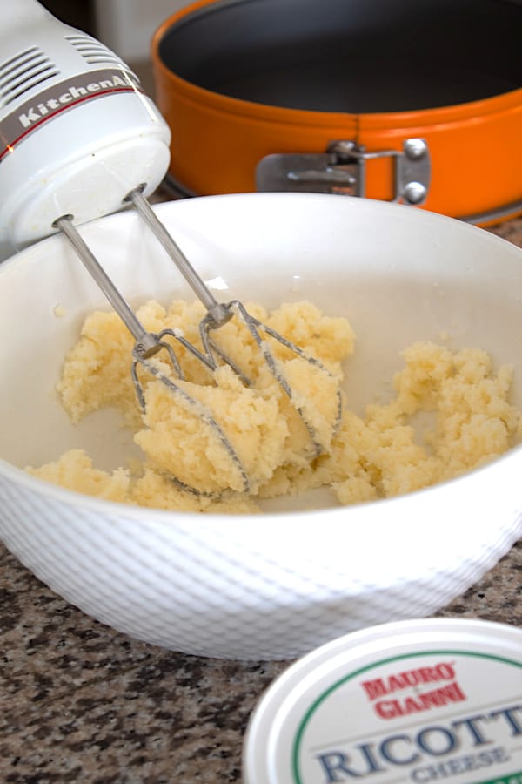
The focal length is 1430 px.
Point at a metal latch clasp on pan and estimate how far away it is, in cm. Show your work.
Position in the image: (348, 170)
Edge pixels: (256, 172), (430, 170)
Span in the image = √((430 - 256)² + (172 - 170)²) = 174 px
Physical span ≈ 8.7 cm
Depth = focal length · physical span / span in the image = 1430 · 8.7 / 174 = 71.5 cm
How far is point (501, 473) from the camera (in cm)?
49.2
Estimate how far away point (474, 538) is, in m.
0.499
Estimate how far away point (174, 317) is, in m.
0.665
